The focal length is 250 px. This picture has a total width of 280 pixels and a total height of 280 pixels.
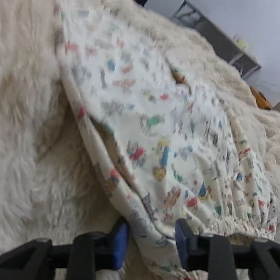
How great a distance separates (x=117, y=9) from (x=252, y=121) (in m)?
0.702

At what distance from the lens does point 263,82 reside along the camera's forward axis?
206.7 cm

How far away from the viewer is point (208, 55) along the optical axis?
1276mm

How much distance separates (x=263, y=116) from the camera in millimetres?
836

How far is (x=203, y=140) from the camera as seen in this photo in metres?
0.350

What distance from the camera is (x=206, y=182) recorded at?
0.293m

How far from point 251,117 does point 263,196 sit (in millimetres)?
457

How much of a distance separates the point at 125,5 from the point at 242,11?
1.886 meters

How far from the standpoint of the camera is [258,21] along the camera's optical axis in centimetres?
210.7

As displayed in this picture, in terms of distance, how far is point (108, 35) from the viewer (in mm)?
292

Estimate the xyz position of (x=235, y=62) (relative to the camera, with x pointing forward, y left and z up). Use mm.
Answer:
(2053, -851, 716)

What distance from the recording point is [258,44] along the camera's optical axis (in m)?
2.108

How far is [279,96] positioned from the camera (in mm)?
1953

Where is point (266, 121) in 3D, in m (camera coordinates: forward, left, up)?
(0.815, -0.459, 0.075)

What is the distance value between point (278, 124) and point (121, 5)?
0.793m

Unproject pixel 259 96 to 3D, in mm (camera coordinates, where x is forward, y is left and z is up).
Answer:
(1822, -959, 376)
